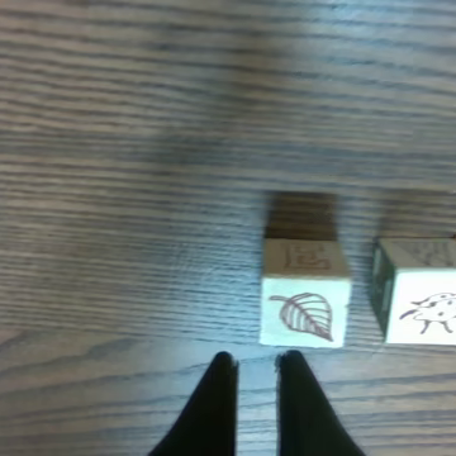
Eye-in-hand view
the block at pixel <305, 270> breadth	2.9 cm
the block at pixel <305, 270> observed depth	13.8 cm
